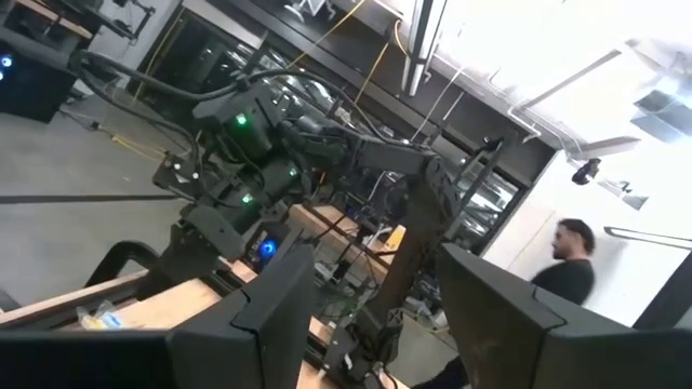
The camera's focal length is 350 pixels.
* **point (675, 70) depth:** 2.4 meters.
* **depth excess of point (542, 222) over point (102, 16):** 1.3 meters.
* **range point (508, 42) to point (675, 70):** 1.4 meters.
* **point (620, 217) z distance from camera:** 4.4 meters.
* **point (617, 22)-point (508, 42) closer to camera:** Point (617, 22).
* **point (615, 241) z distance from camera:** 4.2 meters.
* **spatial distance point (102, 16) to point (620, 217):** 6.3 meters.
